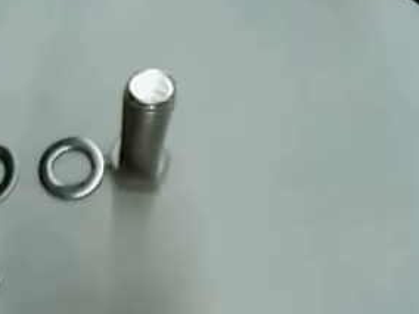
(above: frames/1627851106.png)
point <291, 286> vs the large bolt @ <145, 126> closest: The large bolt @ <145, 126>
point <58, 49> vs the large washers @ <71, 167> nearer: The large washers @ <71, 167>
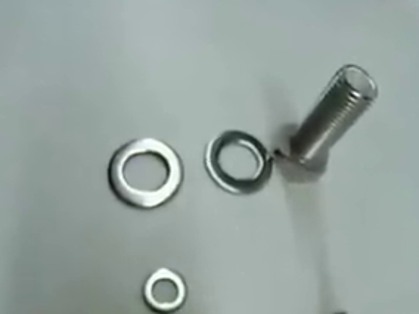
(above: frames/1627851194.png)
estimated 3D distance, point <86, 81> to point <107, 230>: 9.1 cm
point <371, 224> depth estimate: 16.0 cm
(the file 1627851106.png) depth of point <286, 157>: 19.3 cm
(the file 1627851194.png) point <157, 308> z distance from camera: 11.7 cm
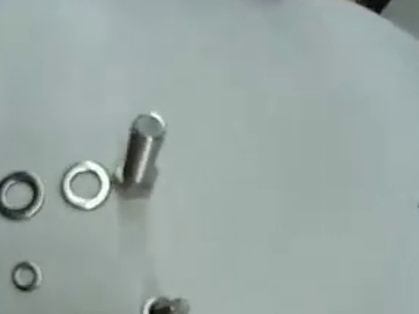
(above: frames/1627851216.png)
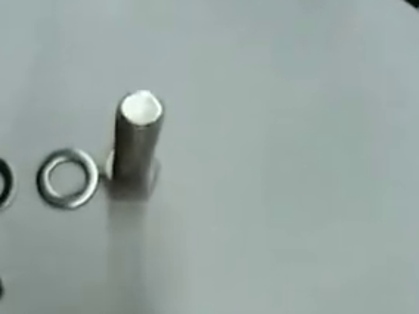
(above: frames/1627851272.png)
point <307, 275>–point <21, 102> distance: 21.2 cm
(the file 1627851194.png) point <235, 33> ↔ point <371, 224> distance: 15.3 cm
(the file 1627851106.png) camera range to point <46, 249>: 12.9 cm
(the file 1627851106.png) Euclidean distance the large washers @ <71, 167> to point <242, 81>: 12.7 cm
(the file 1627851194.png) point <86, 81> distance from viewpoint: 17.0 cm
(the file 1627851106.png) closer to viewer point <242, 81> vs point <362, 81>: Point <242, 81>
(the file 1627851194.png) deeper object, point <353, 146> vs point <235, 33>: Point <235, 33>
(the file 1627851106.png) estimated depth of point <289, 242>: 16.7 cm
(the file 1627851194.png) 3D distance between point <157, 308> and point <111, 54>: 15.1 cm
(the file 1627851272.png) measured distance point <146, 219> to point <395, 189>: 21.6 cm
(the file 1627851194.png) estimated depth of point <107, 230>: 13.0 cm
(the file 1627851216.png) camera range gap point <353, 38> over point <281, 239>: 26.2 cm
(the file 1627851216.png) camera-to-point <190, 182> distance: 23.2 cm
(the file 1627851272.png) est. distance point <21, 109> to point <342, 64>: 29.3 cm
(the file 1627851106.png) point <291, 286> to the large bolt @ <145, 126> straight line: 11.3 cm
